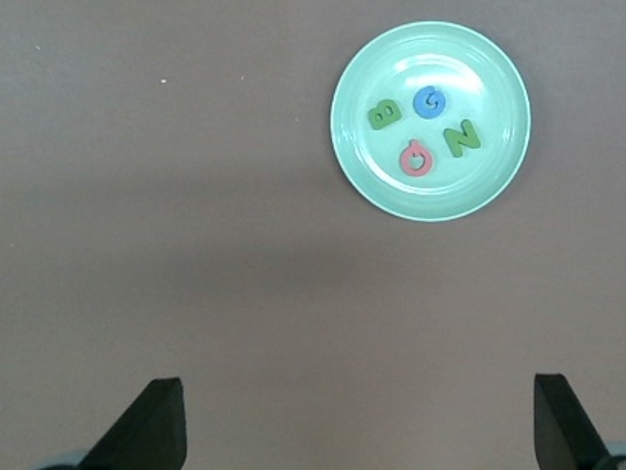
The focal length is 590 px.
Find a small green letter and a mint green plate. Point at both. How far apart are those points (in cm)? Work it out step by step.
Small green letter: at (458, 138), depth ~ 60.5 cm
Mint green plate: at (430, 110), depth ~ 60.2 cm
Offset across the image ~ 4.0 cm
Depth offset = 60.5 - 60.2 = 0.3 cm
Straight-line distance = sqrt(offset across the image**2 + depth offset**2) = sqrt(4.0**2 + 0.3**2) = 4.0 cm
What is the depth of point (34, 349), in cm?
64.7
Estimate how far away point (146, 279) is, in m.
0.636
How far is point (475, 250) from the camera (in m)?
0.626
